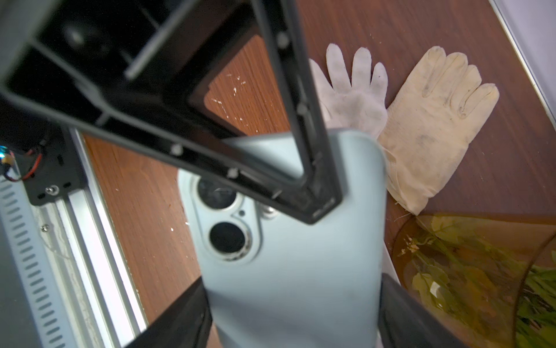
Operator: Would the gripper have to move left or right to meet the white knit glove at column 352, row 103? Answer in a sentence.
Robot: With respect to the fingers, the white knit glove at column 352, row 103 is located on the right.
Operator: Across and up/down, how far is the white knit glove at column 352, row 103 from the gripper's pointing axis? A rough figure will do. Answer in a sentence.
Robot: The in-plane displacement from the gripper axis to the white knit glove at column 352, row 103 amounts to 11 centimetres right and 4 centimetres up.
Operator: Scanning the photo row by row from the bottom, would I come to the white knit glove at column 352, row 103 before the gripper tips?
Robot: No.
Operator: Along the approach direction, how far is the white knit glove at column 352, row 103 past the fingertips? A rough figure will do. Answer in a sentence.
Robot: Counting only the direction the gripper points, the white knit glove at column 352, row 103 is ahead of the jaw tips by 26 centimetres.
